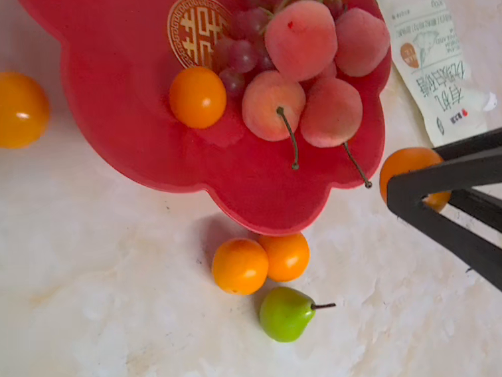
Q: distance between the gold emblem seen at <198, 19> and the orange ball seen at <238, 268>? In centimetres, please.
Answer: 15.6
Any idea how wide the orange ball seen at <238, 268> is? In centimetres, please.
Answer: 3.2
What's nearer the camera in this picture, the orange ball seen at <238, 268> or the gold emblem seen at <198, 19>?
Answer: orange ball
